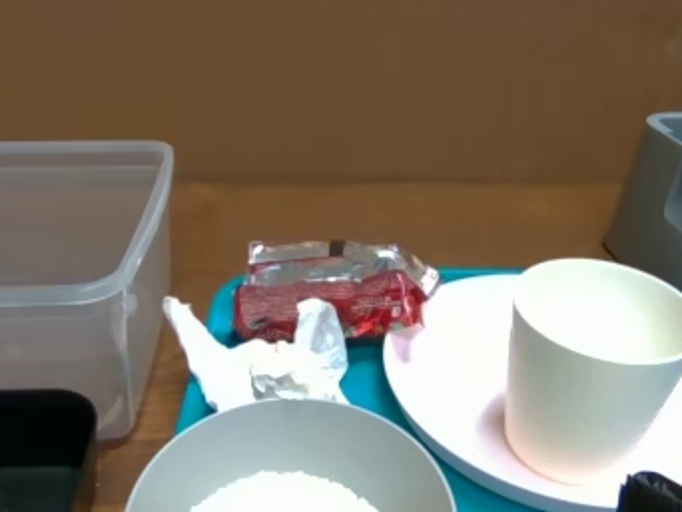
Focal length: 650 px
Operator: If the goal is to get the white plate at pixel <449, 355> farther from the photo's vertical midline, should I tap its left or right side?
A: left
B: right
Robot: A: left
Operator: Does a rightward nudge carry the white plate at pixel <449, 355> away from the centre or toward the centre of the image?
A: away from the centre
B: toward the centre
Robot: A: away from the centre
